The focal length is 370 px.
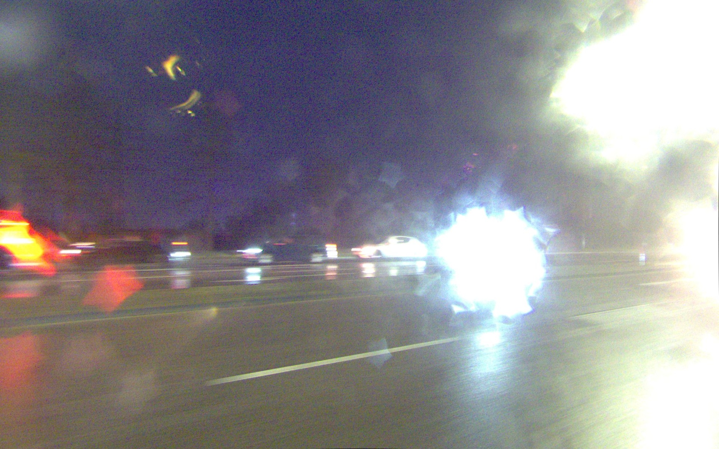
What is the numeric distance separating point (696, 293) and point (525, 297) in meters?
4.86

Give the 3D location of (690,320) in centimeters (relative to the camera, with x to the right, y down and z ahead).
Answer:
(572, 157, 642)

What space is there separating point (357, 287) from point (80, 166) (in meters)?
30.0

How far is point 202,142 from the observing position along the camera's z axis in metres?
29.7

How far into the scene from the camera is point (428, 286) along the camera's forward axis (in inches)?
373

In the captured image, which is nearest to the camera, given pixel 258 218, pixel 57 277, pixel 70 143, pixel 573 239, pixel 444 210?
pixel 57 277

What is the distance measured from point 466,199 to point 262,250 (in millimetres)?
33573

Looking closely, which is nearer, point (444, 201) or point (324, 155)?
point (324, 155)

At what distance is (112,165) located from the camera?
2857 centimetres

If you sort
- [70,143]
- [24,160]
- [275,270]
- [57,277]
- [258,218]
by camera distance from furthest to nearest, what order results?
[258,218]
[70,143]
[24,160]
[275,270]
[57,277]

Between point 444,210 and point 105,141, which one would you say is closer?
point 105,141

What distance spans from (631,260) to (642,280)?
670 centimetres

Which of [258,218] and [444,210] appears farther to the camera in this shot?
[444,210]

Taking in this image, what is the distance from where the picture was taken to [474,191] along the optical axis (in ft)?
154

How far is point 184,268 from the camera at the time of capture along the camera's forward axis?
1273 centimetres

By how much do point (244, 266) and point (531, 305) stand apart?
10586 mm

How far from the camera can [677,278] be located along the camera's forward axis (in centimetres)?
1221

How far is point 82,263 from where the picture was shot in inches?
541

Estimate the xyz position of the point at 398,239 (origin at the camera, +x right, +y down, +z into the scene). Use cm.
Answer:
(213, 69, 2157)

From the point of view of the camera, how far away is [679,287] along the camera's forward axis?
10.3 meters

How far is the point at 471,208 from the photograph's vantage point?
45070mm

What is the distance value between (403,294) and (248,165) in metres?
25.9

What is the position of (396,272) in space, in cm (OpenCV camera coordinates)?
(103, 129, 1104)
